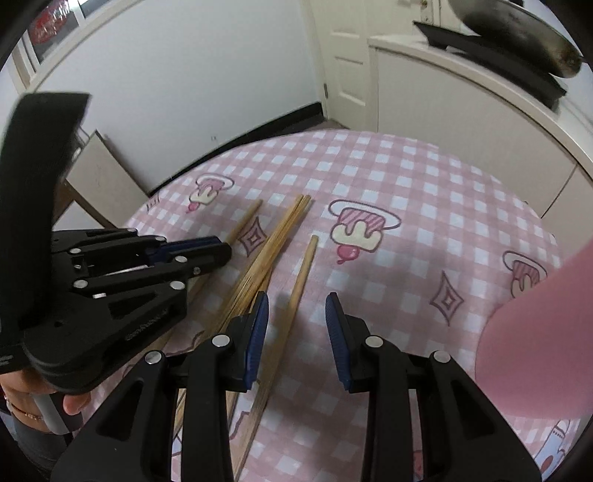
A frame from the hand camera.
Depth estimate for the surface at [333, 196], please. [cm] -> 17.6
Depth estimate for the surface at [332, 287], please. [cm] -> 13.9
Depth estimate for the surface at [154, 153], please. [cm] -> 115.2
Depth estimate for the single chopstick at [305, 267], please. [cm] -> 14.8
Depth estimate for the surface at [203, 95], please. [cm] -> 105.8
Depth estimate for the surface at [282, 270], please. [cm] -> 15.2
